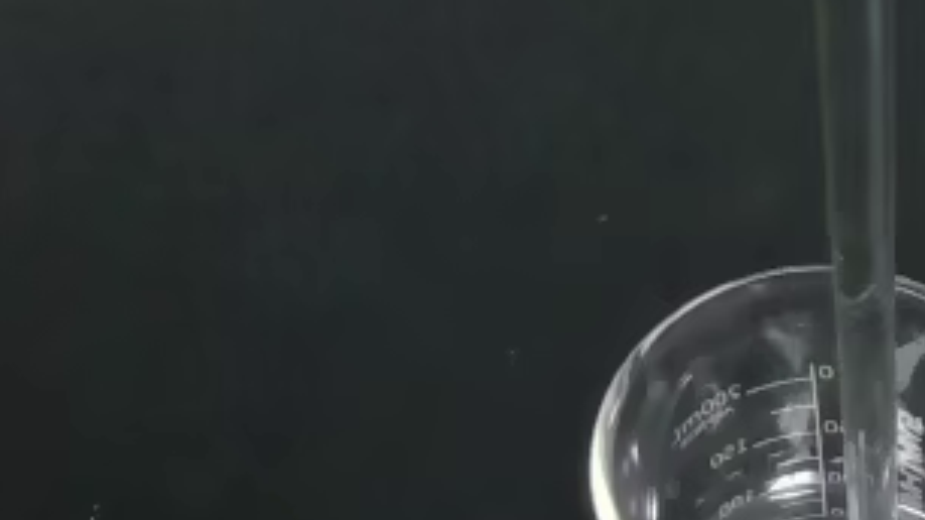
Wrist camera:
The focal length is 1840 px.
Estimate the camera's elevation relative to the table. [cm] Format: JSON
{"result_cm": 33.7}
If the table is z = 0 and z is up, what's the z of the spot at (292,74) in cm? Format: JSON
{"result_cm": 0.0}
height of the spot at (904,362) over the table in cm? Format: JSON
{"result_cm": 8.2}
